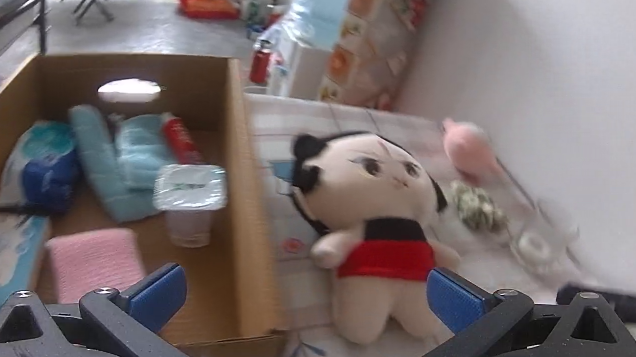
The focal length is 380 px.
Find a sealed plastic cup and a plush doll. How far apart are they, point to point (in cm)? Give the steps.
Sealed plastic cup: at (191, 201), depth ≈ 31.0 cm
Plush doll: at (376, 221), depth ≈ 31.7 cm
Gap across the image ≈ 15.9 cm
Depth gap = 31.7 - 31.0 = 0.7 cm
Straight-line distance = sqrt(gap across the image^2 + depth gap^2) = sqrt(15.9^2 + 0.7^2) = 15.9 cm
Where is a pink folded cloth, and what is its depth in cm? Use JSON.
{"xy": [96, 266], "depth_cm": 26.6}
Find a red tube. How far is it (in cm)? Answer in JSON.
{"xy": [181, 142], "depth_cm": 42.4}
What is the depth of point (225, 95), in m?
0.452
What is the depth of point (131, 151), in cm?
39.7
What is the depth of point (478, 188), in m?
0.500
